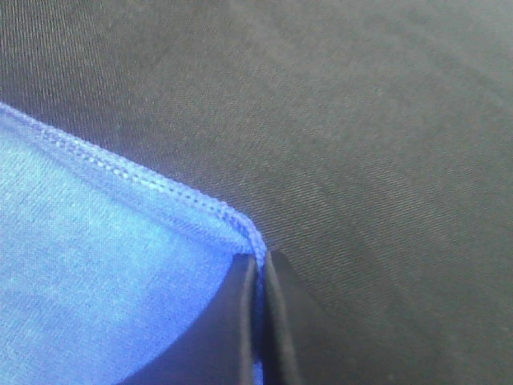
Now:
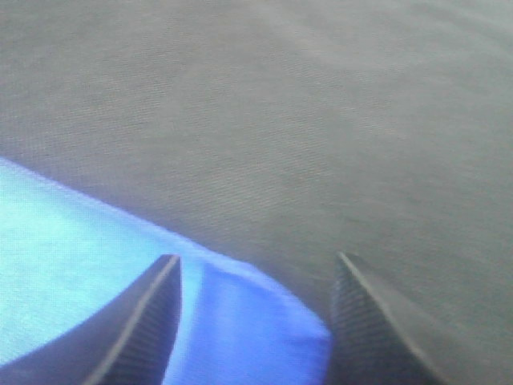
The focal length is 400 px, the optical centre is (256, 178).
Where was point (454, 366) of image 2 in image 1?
on the gripper
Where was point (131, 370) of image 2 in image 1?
on the gripper
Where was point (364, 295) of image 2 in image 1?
on the gripper
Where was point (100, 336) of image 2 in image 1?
on the gripper
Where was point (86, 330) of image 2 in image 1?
on the gripper
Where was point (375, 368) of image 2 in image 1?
on the gripper
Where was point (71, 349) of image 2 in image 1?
on the gripper
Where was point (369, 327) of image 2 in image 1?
on the gripper
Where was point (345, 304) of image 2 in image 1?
on the gripper
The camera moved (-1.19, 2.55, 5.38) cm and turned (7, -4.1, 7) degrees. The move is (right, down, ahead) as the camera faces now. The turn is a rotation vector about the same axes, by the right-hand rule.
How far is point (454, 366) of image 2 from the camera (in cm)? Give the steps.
Match in image 1: it moves with the camera, so can't triangulate
Depth ≈ 6.5 cm
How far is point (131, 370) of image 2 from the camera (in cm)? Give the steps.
Match in image 1: it moves with the camera, so can't triangulate
Depth ≈ 7.6 cm
